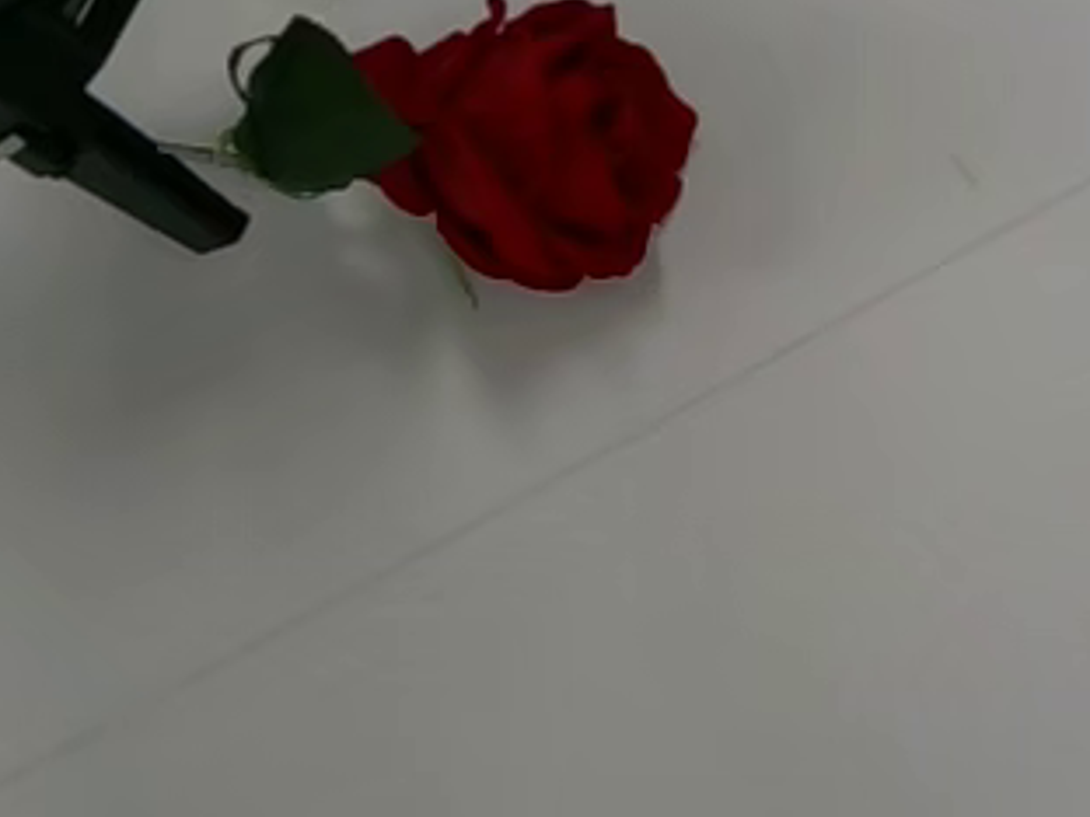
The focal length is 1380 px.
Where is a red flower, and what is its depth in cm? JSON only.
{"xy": [550, 144], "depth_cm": 34.1}
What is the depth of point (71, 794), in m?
0.372
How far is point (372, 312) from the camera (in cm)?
41.0
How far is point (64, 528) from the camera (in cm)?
41.3
